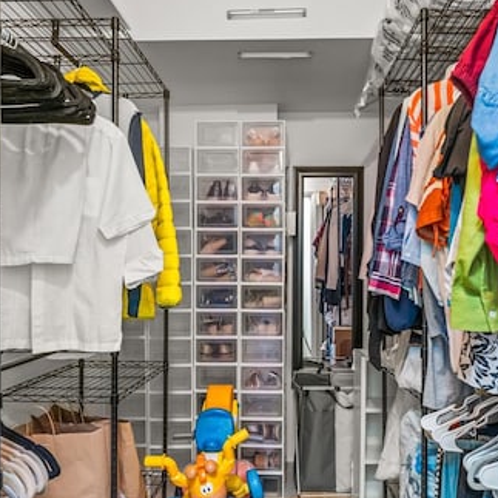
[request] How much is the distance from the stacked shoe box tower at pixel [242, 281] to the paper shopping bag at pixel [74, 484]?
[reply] 1.40 meters
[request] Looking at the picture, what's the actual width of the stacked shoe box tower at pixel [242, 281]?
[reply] 0.44 meters
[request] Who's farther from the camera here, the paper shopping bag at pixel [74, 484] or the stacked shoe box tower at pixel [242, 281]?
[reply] the stacked shoe box tower
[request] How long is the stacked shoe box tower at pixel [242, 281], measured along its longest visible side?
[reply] 1.92 meters
